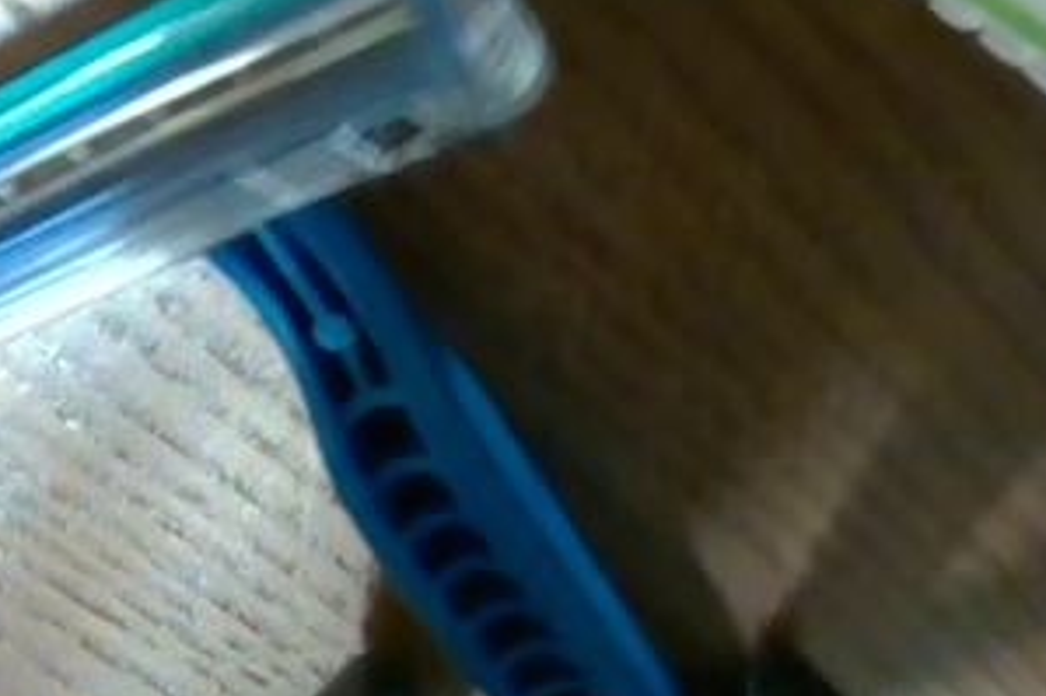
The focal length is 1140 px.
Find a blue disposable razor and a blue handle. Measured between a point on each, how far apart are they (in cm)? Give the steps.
Blue disposable razor: at (344, 54), depth ~ 5.3 cm
Blue handle: at (446, 494), depth ~ 7.6 cm
Gap in the image plane ~ 2.5 cm
Depth gap = 7.6 - 5.3 = 2.3 cm
Straight-line distance = sqrt(gap in the image plane**2 + depth gap**2) = sqrt(2.5**2 + 2.3**2) = 3.4 cm
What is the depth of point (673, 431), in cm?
8.2
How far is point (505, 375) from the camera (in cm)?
8.0
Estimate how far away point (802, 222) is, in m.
0.073
